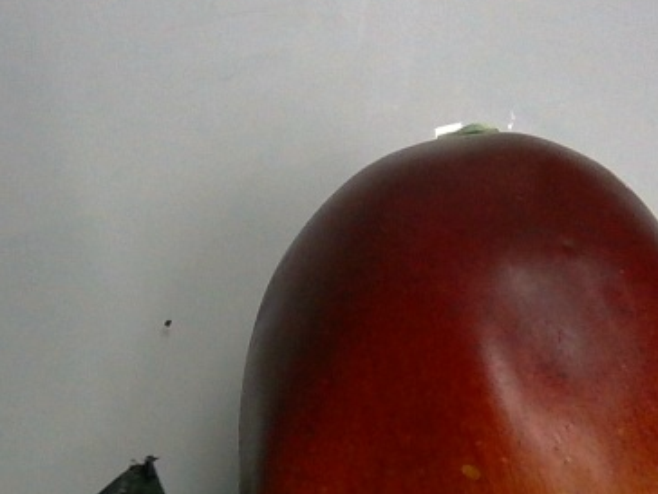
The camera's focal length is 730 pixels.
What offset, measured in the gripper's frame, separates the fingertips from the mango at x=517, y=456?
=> 0.3 centimeters to the right, 2.5 centimeters up and 2.5 centimeters back to get there.
